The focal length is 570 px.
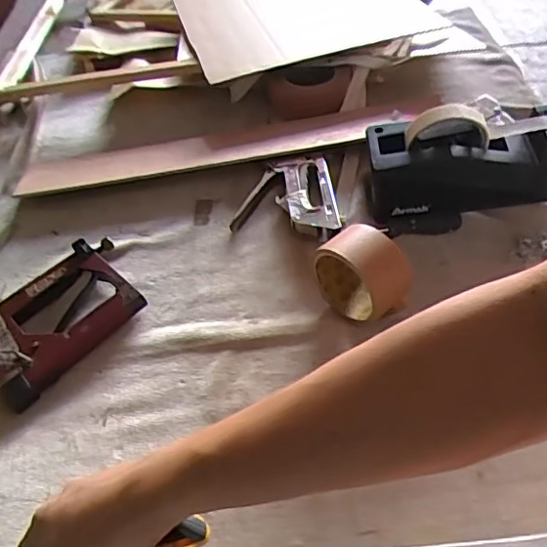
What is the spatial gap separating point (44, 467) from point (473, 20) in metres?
0.935

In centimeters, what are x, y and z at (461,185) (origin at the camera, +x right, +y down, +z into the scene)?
(20.5, -9.6, 61.7)

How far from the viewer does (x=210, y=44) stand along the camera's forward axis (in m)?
0.864

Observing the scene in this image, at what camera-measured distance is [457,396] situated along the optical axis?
0.277m

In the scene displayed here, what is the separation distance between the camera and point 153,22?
42.68 inches

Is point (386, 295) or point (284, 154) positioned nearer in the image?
point (386, 295)

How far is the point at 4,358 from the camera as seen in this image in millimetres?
575

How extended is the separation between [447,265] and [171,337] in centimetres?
31.7

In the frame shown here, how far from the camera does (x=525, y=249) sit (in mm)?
635

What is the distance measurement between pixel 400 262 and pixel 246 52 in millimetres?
466

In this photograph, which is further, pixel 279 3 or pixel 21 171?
pixel 279 3

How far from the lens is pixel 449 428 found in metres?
0.279

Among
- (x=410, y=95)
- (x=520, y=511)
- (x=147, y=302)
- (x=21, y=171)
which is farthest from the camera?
(x=410, y=95)

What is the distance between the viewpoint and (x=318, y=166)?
0.706 metres

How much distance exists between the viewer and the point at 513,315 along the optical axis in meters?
0.268

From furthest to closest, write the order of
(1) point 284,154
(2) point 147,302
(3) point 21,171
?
(3) point 21,171 > (1) point 284,154 > (2) point 147,302

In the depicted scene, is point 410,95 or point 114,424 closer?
point 114,424

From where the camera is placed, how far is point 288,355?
559 millimetres

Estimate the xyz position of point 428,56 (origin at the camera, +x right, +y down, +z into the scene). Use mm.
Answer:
(222, -312, 813)

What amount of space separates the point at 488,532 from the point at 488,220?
351 mm

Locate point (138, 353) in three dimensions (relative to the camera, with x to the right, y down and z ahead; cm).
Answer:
(-13.7, 8.1, 57.5)

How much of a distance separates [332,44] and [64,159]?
0.763m

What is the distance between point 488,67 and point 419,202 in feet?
1.188
